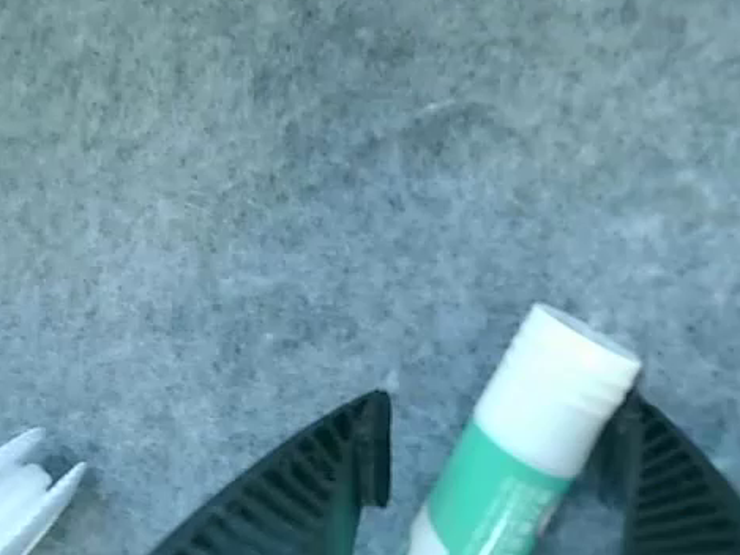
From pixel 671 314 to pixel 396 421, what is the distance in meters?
0.06

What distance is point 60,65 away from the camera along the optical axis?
20.7cm

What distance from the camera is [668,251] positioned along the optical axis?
11.8 cm

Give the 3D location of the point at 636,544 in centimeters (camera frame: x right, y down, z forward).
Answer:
(3.4, 3.4, 8.7)

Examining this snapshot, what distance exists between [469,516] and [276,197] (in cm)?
8.3

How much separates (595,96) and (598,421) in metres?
0.06

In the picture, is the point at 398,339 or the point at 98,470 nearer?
the point at 398,339

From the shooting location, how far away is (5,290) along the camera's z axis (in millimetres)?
210

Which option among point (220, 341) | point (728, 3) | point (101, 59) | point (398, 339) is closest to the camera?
point (728, 3)

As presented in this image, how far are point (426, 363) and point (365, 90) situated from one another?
60 mm

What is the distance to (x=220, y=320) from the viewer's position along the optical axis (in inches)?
6.67

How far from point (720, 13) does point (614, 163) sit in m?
0.03

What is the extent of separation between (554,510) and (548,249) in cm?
4.6

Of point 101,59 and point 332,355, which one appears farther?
point 101,59

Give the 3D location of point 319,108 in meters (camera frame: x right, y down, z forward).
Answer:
(-0.011, -0.038, 0.160)

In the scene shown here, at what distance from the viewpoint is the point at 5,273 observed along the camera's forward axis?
21.0 cm

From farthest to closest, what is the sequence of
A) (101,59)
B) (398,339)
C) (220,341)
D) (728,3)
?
(101,59), (220,341), (398,339), (728,3)

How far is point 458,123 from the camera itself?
0.465ft

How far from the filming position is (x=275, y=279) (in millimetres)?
162

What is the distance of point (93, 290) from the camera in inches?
7.55

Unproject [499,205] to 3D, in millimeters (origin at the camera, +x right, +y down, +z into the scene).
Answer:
(25, -14, 136)

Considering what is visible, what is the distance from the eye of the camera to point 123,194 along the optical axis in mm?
189

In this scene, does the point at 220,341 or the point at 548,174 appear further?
the point at 220,341
